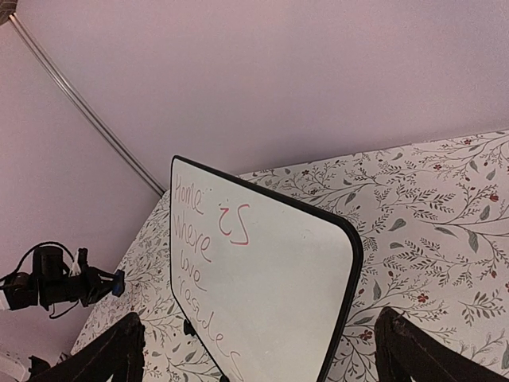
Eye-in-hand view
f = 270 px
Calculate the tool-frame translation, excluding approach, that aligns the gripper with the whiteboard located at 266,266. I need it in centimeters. right by 0.8 centimeters and down by 8.0 centimeters
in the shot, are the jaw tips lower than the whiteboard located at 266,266 yep
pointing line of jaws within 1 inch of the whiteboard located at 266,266 nope
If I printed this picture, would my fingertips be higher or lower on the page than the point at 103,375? higher
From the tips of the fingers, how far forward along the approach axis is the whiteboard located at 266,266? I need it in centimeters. 12.9 centimeters
